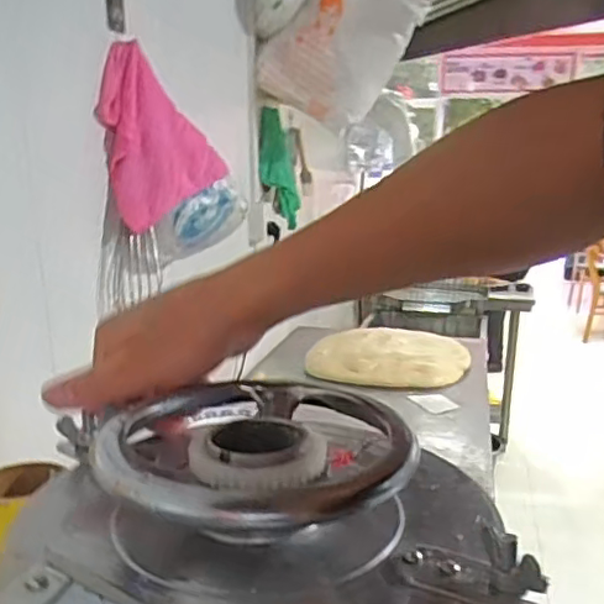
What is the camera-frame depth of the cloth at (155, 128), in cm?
104.1
